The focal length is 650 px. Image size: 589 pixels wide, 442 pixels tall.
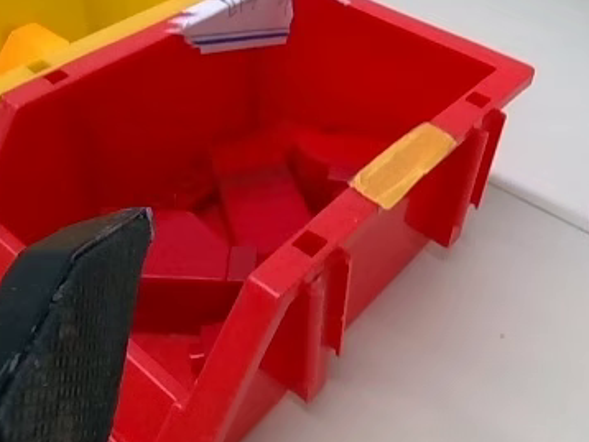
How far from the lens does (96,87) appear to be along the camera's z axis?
0.707 ft

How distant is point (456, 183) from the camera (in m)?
0.239

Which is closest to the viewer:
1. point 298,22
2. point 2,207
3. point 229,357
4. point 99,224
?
point 99,224

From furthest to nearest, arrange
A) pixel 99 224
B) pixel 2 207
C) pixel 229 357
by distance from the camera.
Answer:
pixel 2 207, pixel 229 357, pixel 99 224

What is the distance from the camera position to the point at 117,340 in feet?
0.291

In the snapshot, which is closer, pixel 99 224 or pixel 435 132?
pixel 99 224

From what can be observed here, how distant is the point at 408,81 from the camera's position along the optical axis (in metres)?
0.257

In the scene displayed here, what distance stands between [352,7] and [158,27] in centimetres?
7.8

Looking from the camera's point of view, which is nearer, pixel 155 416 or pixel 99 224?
pixel 99 224

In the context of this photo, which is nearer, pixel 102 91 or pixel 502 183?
pixel 102 91

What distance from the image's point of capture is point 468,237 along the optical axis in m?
0.286

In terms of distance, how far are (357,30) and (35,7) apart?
0.162m

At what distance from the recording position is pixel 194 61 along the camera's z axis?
24.7 cm

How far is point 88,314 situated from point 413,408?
17.5cm

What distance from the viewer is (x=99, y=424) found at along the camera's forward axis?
8.2cm

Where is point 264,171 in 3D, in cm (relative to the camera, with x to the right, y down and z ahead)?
(-1.3, -2.1, 26.8)

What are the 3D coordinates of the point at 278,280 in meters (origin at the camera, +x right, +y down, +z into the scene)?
(-0.004, 0.014, 0.162)

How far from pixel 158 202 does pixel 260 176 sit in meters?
0.043

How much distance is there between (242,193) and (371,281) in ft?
0.201

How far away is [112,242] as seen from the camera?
87 millimetres

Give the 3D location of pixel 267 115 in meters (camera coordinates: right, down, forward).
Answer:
(-0.013, -0.049, 0.300)

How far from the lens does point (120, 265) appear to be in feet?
0.295

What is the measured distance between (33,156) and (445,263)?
0.166 metres
